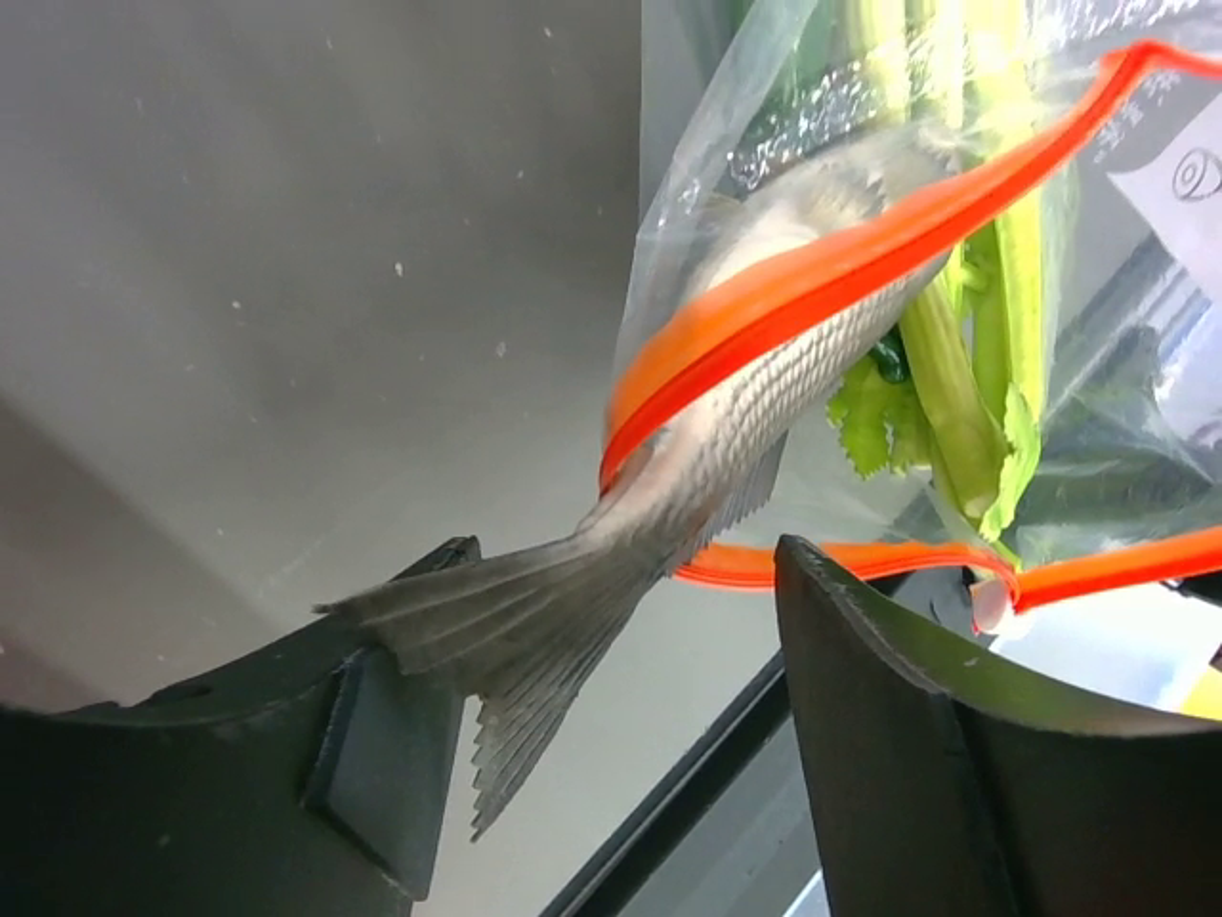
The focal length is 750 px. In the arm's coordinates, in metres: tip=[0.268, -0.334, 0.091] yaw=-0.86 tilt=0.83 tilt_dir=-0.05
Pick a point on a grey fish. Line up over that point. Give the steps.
Grey fish: pixel (520, 625)
Spot straight below the gripper: (466, 463)
Gap right in the picture ≈ -0.037 m (as if seen from straight overhead; perspective puts the point's pixel right of the landing spot)
Gap up in the picture ≈ 0.009 m (as if seen from straight overhead; perspective puts the point's pixel below the landing spot)
Picture right, in the arm's axes = (cos(yaw), sin(yaw)) = (cos(-0.86), sin(-0.86)) = (0.652, -0.758)
Picture up, in the arm's axes = (-sin(yaw), cos(yaw)) = (0.758, 0.652)
Move = gap right × picture right + gap up × picture up = -0.037 × (0.652, -0.758) + 0.009 × (0.758, 0.652) = (-0.017, 0.034) m
Target = tip + move = (0.268, -0.334) + (-0.017, 0.034) = (0.251, -0.300) m
Length of the move = √((-0.017)² + 0.034²) = 0.038 m
Lined up to begin with (within 0.02 m)? 0.038 ≥ 0.02, so no
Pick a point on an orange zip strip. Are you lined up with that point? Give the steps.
Orange zip strip: pixel (799, 287)
Spot straight below the gripper: (466, 463)
Gap right in the picture ≈ 0.002 m
Gap up in the picture ≈ 0.055 m
Picture right, in the arm's axes = (cos(yaw), sin(yaw)) = (cos(-0.86), sin(-0.86)) = (0.652, -0.758)
Picture up, in the arm's axes = (-sin(yaw), cos(yaw)) = (0.758, 0.652)
Move = gap right × picture right + gap up × picture up = 0.002 × (0.652, -0.758) + 0.055 × (0.758, 0.652) = (0.043, 0.034) m
Target = tip + move = (0.268, -0.334) + (0.043, 0.034) = (0.311, -0.300) m
Length of the move = √(0.043² + 0.034²) = 0.055 m
Lined up (within 0.02 m)? 0.055 ≥ 0.02, so no
